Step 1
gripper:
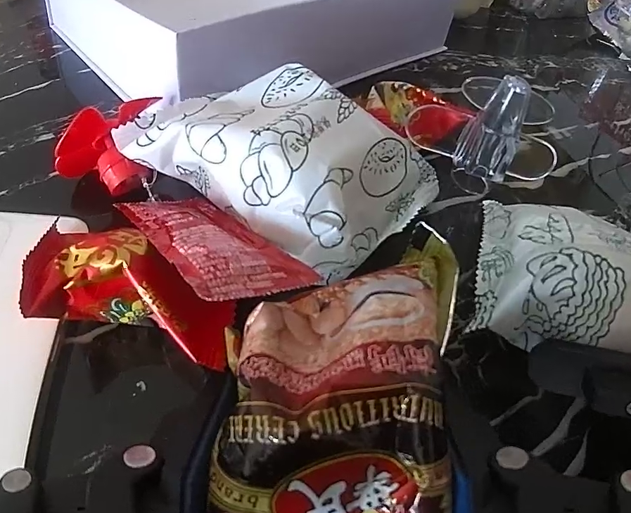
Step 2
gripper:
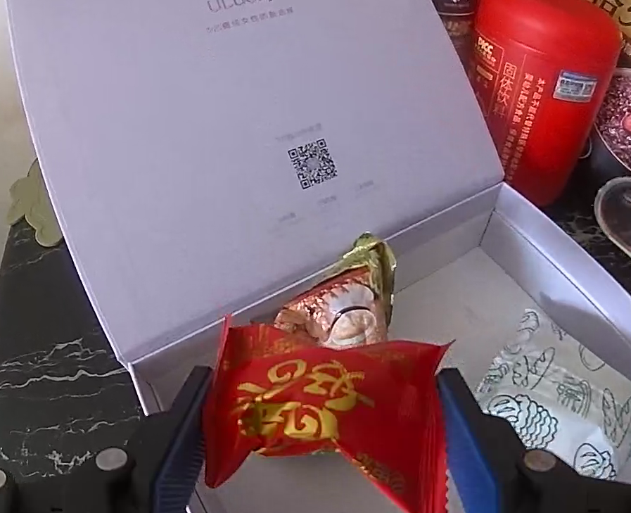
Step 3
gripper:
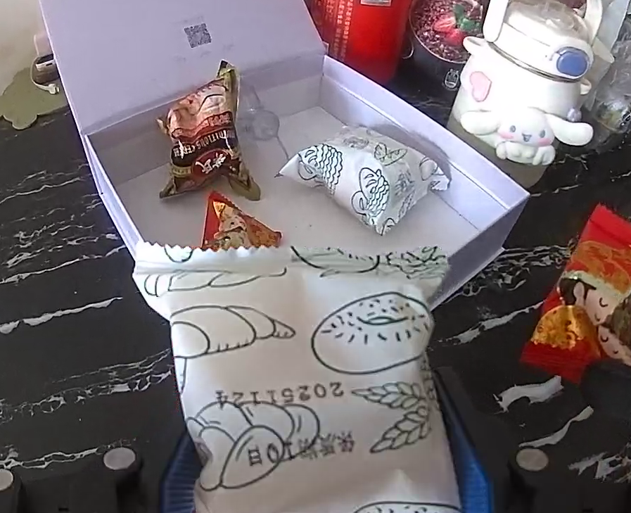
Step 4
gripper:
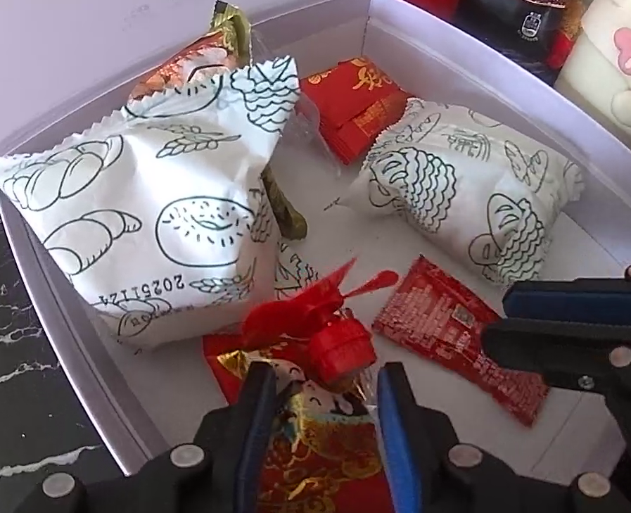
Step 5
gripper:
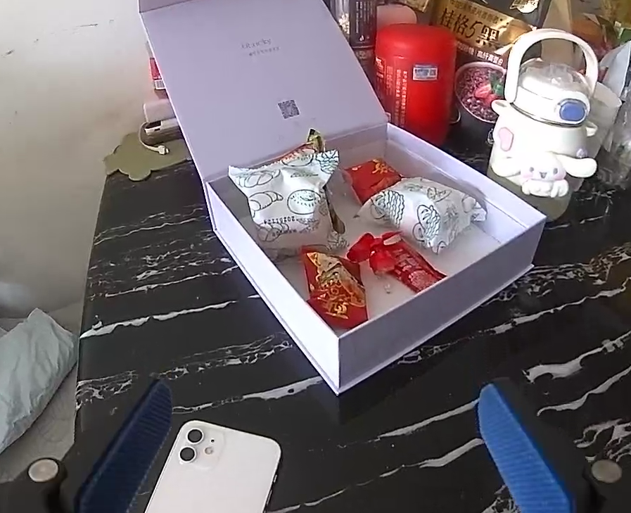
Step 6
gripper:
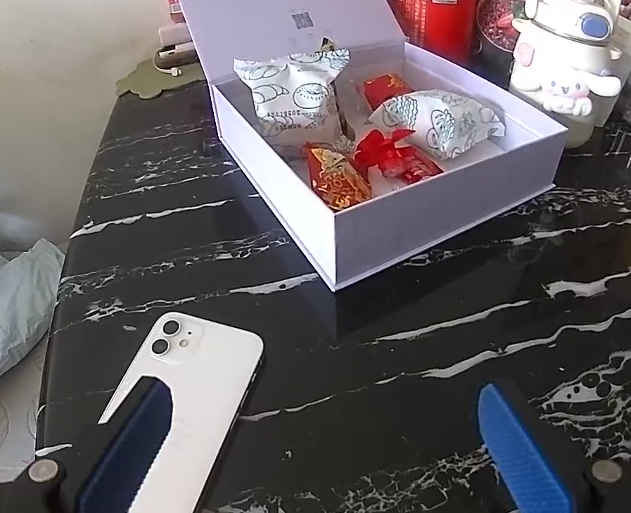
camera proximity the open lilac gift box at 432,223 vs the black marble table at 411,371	the black marble table
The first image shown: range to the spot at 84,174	170 millimeters
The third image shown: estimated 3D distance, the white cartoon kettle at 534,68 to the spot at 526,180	102 millimeters
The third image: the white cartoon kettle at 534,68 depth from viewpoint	256 millimeters
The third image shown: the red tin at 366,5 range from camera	353 millimeters
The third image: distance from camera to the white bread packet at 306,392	81 millimeters
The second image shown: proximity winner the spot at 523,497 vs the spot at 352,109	the spot at 523,497
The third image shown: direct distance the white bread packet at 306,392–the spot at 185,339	29 millimeters
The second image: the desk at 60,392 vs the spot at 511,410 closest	the spot at 511,410
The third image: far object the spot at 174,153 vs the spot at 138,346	the spot at 174,153
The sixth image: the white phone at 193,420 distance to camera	203 millimeters
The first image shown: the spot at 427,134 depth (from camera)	197 millimeters
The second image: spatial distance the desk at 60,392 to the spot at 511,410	240 millimeters
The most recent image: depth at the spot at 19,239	763 millimeters
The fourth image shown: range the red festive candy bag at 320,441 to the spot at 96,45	173 millimeters
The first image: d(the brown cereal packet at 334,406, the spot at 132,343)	82 millimeters
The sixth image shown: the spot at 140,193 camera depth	352 millimeters
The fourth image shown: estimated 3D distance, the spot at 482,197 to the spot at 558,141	79 millimeters
